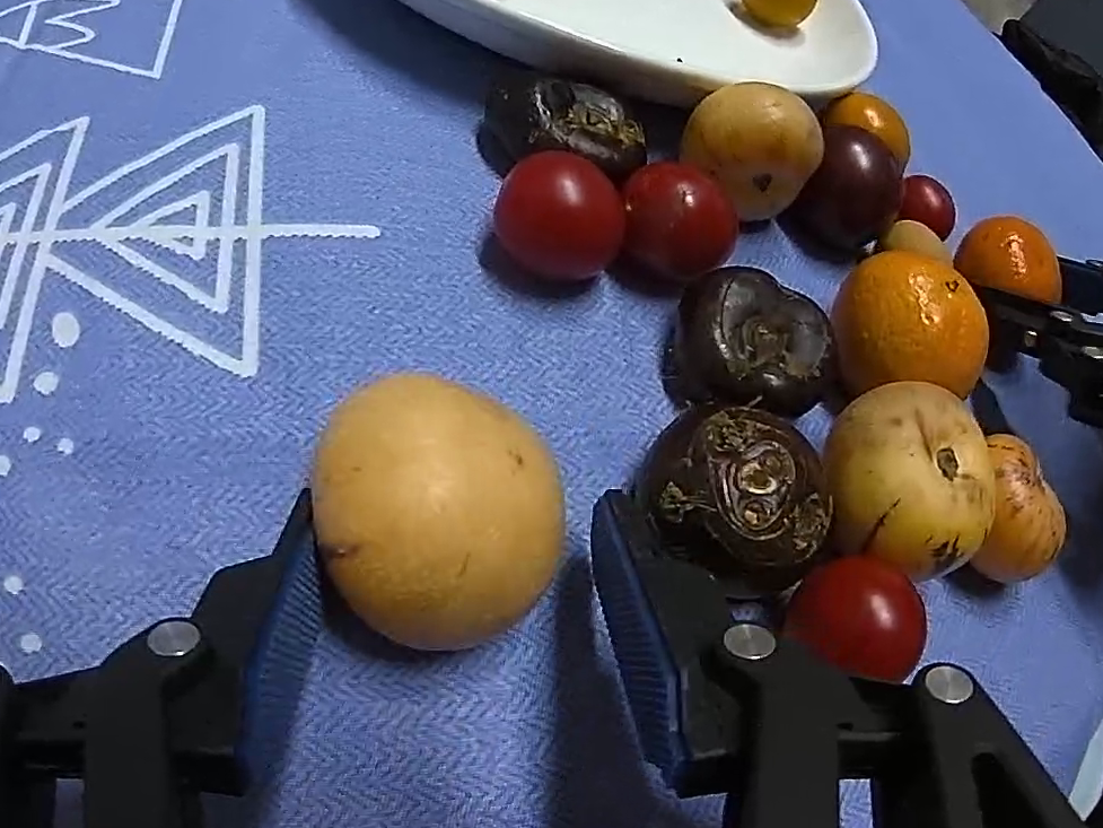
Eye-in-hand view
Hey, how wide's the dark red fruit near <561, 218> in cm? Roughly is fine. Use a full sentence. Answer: The width across the dark red fruit near <561, 218> works out to 3 cm.
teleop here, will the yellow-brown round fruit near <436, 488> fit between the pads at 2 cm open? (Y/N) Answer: N.
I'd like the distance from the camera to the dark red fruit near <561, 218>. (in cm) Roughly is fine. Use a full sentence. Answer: Seen from the camera, the dark red fruit near <561, 218> lies at a depth of 15 cm.
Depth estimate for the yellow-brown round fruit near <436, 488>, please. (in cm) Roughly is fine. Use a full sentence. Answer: In camera coordinates, the yellow-brown round fruit near <436, 488> has a depth of 10 cm.
